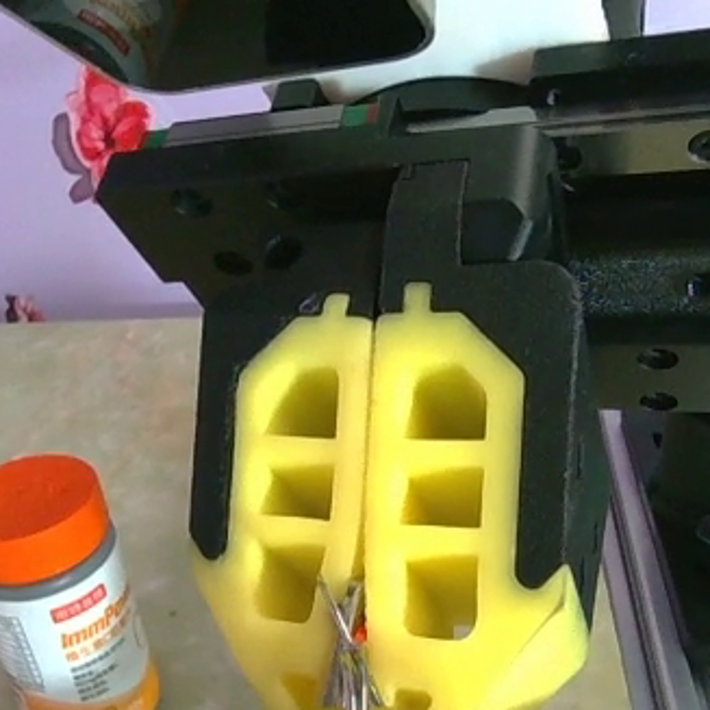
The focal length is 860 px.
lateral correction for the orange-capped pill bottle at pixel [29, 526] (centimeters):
left: 10.8
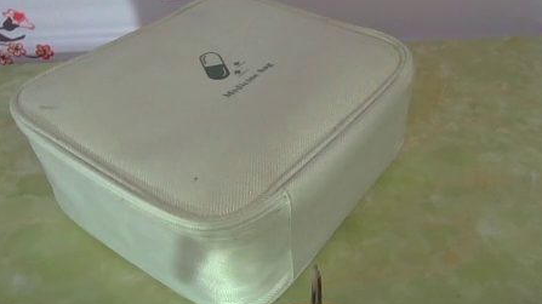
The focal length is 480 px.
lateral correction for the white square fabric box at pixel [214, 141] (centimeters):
left: 6.3
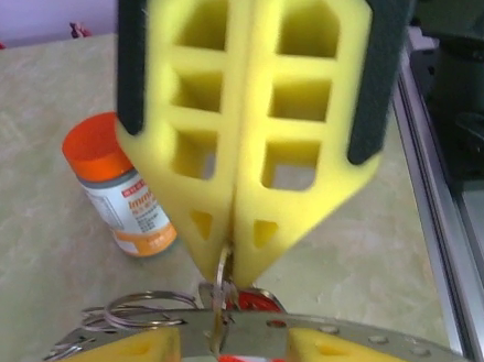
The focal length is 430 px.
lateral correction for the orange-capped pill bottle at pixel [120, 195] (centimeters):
left: 7.6
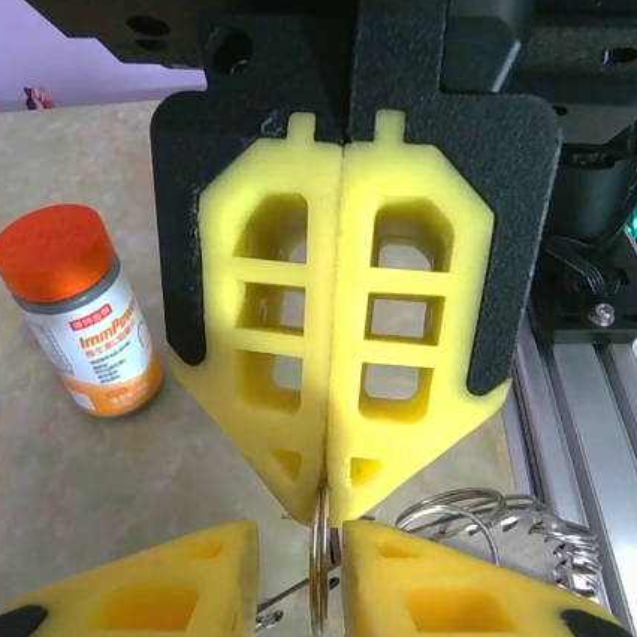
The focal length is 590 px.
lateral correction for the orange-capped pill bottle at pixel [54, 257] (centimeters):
left: 10.8
